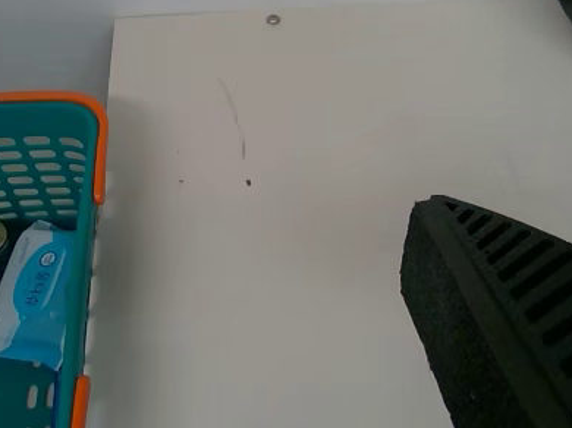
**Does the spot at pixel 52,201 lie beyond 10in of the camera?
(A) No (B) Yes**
B

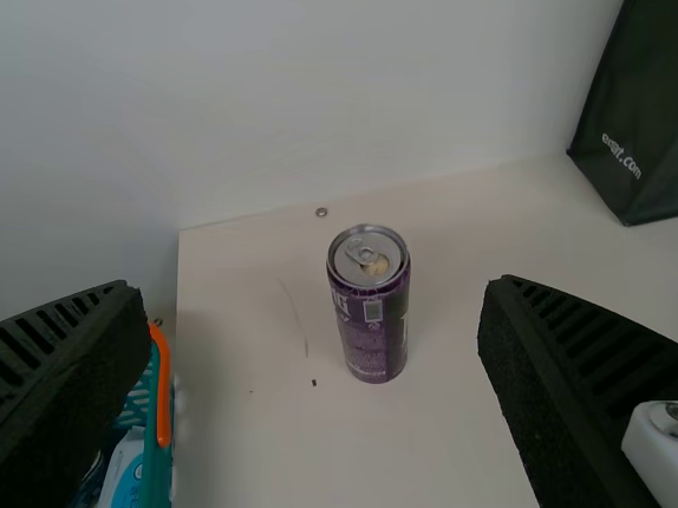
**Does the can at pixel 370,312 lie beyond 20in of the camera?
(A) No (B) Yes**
A

